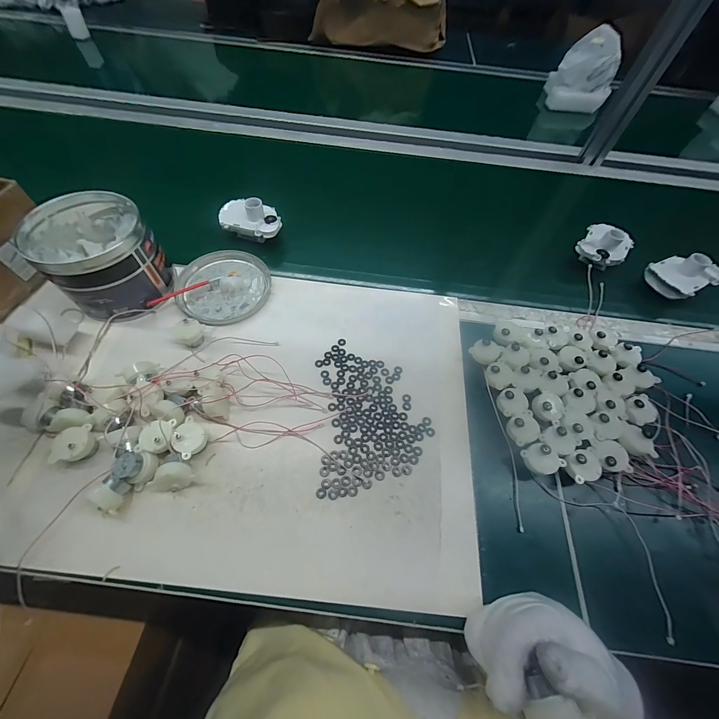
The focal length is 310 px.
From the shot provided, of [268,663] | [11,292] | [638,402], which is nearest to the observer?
[268,663]

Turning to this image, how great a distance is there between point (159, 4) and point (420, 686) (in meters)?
1.956

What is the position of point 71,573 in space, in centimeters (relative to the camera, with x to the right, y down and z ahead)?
(-25.9, 19.2, 27.9)

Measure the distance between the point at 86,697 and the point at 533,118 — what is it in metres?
1.469

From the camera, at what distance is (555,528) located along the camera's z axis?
1.053 ft

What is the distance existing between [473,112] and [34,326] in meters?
1.170

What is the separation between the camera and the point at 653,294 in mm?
508

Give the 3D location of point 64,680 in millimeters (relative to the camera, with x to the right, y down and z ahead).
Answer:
(-393, 428, 414)

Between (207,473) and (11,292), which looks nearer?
(207,473)

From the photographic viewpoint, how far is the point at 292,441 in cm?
34.9

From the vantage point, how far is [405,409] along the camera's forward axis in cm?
37.8

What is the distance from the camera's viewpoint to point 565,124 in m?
0.850

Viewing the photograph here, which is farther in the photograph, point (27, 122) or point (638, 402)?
point (27, 122)

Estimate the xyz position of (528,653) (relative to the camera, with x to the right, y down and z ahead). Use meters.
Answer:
(0.110, 0.191, 0.202)

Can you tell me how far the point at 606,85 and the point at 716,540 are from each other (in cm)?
97.5

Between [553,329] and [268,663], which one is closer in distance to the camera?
[268,663]

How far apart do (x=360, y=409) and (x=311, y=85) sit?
1.195m

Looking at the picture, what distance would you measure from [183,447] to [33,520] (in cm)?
15.0

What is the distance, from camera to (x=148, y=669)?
1.532 ft

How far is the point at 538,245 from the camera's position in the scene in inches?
31.15

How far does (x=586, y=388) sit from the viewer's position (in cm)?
37.4

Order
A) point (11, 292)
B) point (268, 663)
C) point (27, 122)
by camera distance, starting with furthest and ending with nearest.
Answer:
point (27, 122), point (11, 292), point (268, 663)

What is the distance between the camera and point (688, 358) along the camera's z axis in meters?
0.447
